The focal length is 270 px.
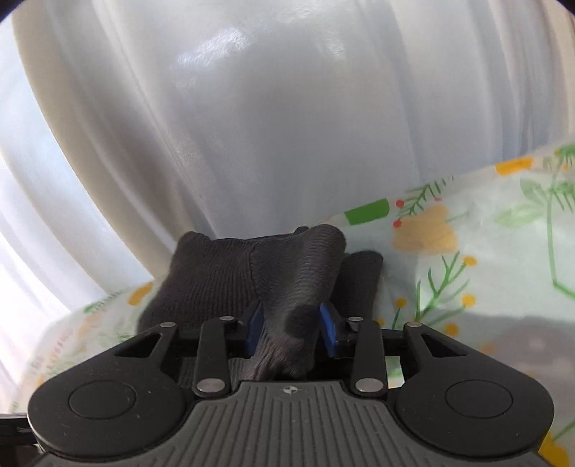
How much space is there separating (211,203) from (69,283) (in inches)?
16.54

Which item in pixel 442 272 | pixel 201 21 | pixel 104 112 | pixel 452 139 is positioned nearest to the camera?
pixel 442 272

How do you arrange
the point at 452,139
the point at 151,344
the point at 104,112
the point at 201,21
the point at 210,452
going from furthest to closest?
1. the point at 452,139
2. the point at 104,112
3. the point at 201,21
4. the point at 151,344
5. the point at 210,452

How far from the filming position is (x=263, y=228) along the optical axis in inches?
16.01

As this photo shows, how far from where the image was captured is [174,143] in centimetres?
32.4

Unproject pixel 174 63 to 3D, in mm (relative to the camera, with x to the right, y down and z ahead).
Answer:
(-144, -225, 260)

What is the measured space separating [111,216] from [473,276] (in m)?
0.455

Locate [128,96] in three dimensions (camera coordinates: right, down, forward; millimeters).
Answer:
(-216, -196, 274)

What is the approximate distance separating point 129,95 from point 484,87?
0.494m

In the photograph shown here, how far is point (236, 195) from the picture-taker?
14.87 inches

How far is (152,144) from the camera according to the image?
0.321 m

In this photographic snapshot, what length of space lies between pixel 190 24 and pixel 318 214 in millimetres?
324

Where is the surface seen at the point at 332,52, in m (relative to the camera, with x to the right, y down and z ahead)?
(0.052, -0.230, 0.264)

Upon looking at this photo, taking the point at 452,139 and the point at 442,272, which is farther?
the point at 452,139

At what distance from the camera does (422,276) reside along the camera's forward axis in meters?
0.181

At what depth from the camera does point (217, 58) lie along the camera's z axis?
0.263 meters

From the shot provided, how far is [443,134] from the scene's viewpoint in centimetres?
31.6

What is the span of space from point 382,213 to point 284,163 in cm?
15.6

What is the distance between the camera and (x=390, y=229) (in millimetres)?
240

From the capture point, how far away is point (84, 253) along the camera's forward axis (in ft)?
1.345

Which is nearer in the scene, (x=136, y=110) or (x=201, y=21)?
(x=201, y=21)

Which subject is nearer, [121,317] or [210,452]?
[210,452]

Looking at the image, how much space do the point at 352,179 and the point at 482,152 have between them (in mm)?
220
